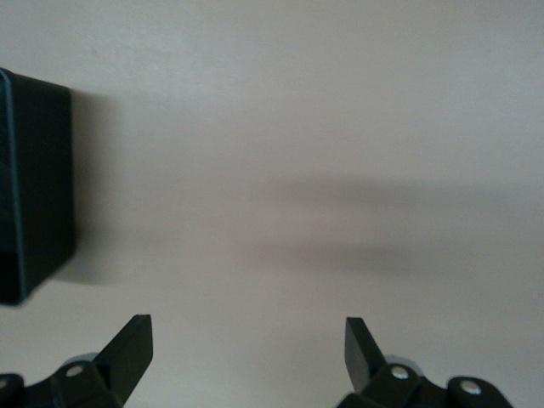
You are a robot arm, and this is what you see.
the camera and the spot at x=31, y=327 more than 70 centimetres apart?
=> nope
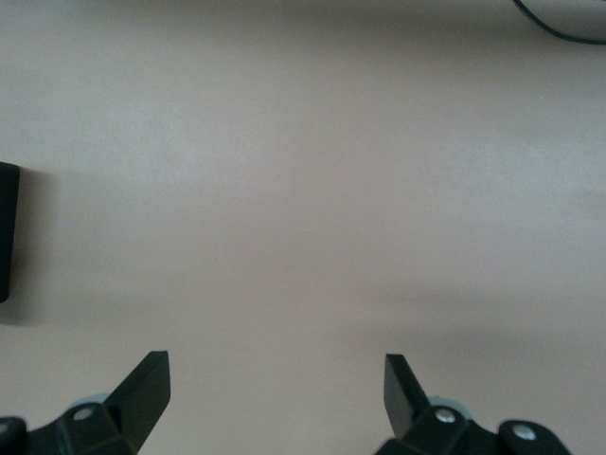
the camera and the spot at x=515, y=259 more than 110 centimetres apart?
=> nope
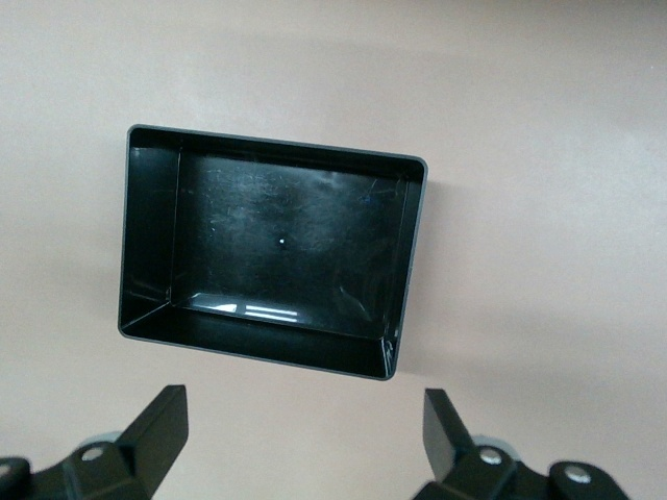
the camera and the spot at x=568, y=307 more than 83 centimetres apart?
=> nope
